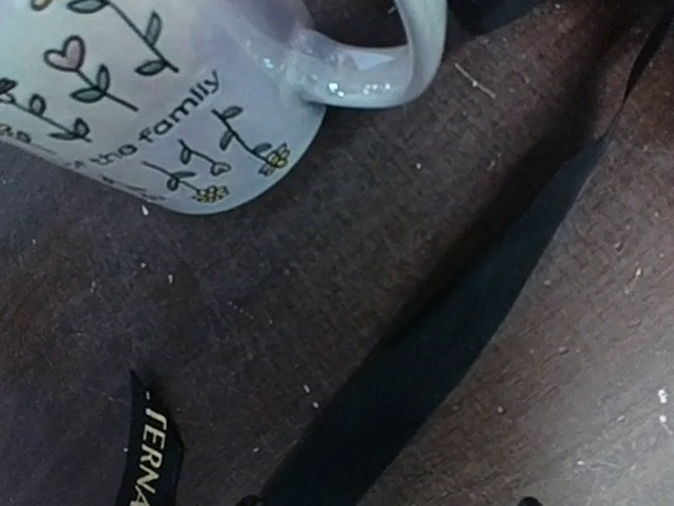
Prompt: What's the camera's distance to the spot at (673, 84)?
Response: Around 5.0in.

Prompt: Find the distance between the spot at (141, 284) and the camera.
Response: Around 6.8in.

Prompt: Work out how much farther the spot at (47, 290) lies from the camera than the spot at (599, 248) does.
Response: Around 2.4in.

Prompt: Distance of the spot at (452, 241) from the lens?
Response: Around 5.6in.

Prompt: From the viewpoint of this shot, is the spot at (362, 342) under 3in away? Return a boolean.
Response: False

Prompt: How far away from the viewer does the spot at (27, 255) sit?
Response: Around 7.8in.

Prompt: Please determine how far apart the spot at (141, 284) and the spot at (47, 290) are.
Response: Around 2.3in.

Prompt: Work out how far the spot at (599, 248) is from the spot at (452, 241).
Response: Around 1.8in.

